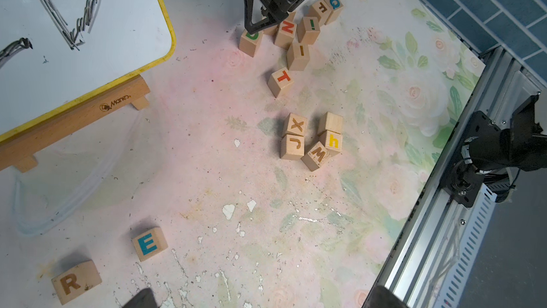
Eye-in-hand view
how much do we shift the wrist sideways to center the fingers on the pale wooden block near (292,144)
Answer in millimetres. Roughly is fine.
46 millimeters to the right
What is the remaining forward travel for the fingers to reach the wooden stand near (14,152)? Answer in millimetres. Roughly is fine.
approximately 158 millimeters
Compute the lateral displacement of the wooden stand near (14,152) from the center of the fingertips. Answer in millimetres. Roughly is fine.
272 millimeters to the left
Along the gripper's pointing direction, would the pale wooden block near (292,144) lie beyond a 160 millimeters advance? Write 1 for yes and 0 for no.
1
